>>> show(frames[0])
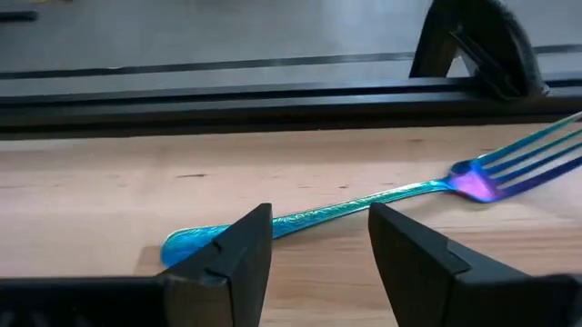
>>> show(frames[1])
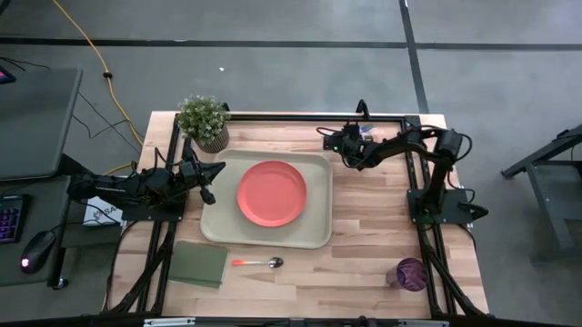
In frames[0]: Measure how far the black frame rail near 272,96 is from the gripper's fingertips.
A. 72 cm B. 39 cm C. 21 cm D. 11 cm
D. 11 cm
